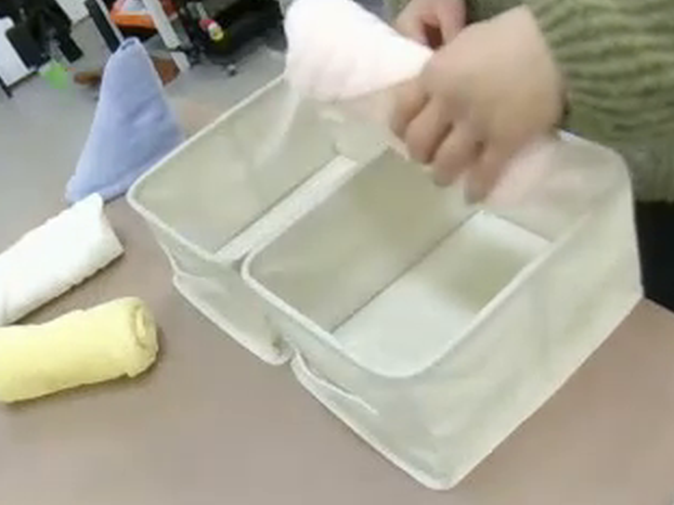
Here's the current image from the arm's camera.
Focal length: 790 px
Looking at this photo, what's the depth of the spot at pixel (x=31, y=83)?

13.3 feet.

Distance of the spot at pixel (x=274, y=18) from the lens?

11.2 feet.

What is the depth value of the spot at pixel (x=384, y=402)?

1.9 feet.

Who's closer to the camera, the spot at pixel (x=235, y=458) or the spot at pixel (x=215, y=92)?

The spot at pixel (x=235, y=458).

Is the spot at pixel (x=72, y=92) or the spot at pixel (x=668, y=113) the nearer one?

The spot at pixel (x=668, y=113).

